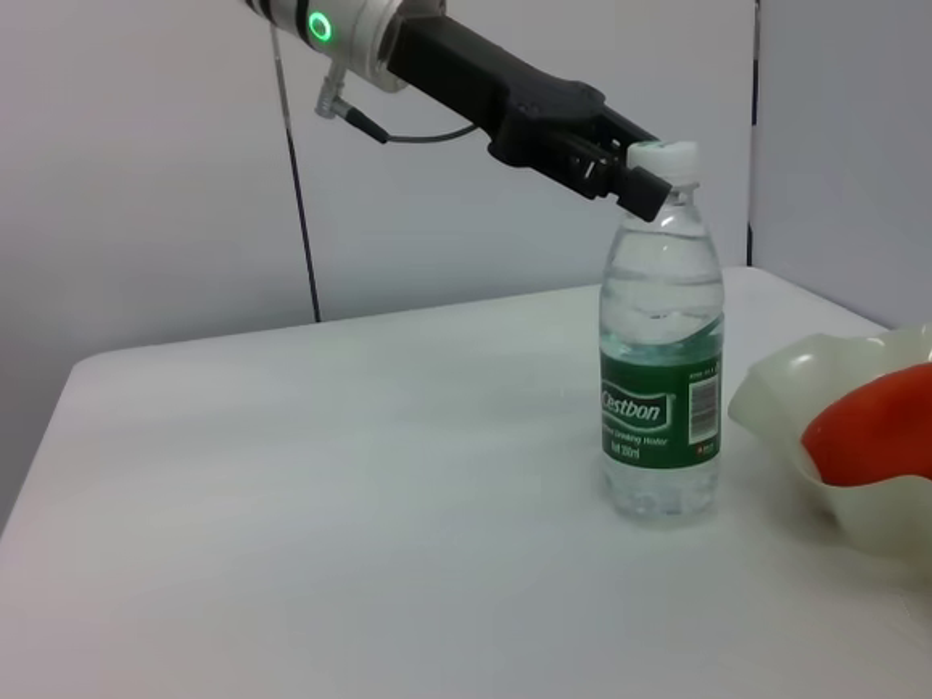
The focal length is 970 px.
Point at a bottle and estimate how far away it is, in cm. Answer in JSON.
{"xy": [663, 297], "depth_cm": 45.2}
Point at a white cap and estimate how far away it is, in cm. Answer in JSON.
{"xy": [673, 161], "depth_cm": 43.5}
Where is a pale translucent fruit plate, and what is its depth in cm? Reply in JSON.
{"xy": [907, 519], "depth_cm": 41.8}
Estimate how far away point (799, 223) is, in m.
0.84
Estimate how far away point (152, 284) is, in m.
0.81
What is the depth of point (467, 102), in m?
0.47
